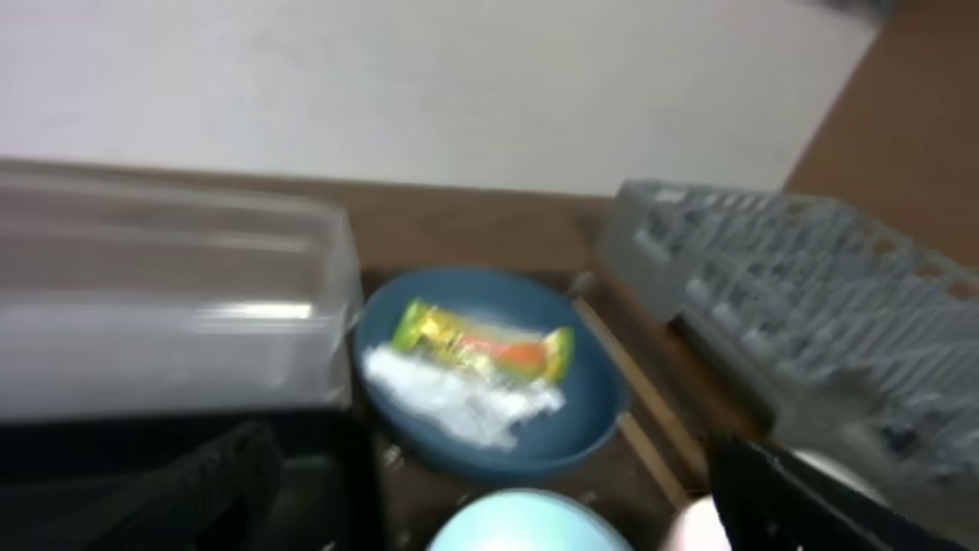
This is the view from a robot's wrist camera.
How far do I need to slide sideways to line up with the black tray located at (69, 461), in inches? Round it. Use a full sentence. In the left-right direction, the black tray is displaced from the claw by 9 in left.
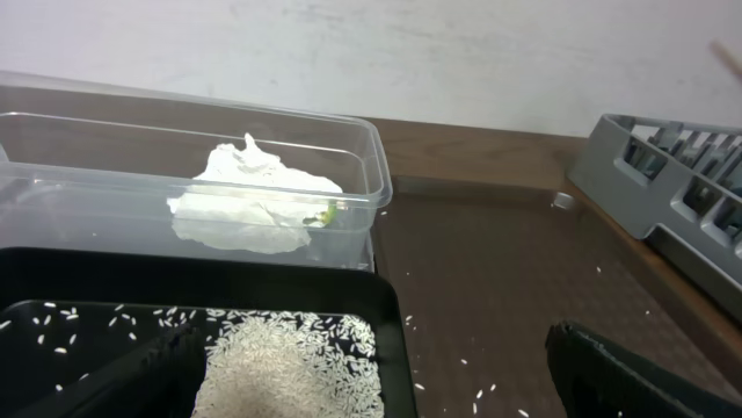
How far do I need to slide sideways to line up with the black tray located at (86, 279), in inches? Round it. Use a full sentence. In the left-right direction, the black tray located at (86, 279) is displaced from the claw by 8 in left.
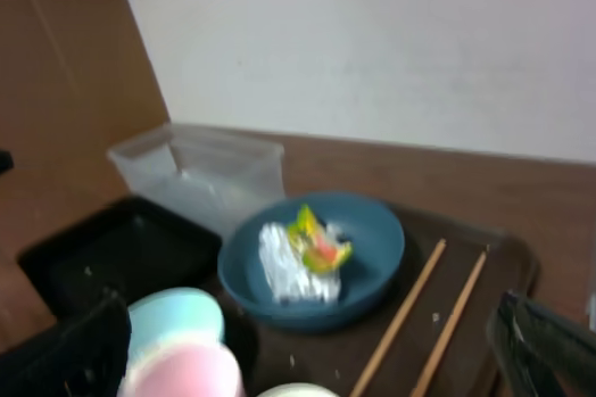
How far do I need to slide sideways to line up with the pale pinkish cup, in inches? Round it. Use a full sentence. In the left-right direction, the pale pinkish cup is displaced from the claw by 3 in left.
